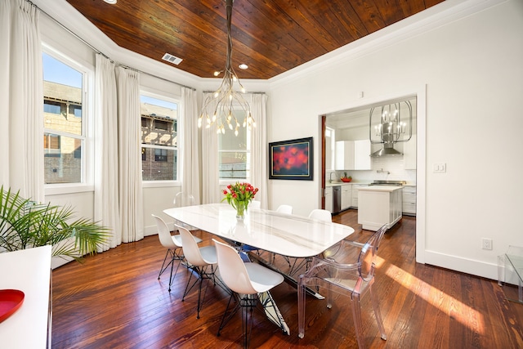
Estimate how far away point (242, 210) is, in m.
2.334
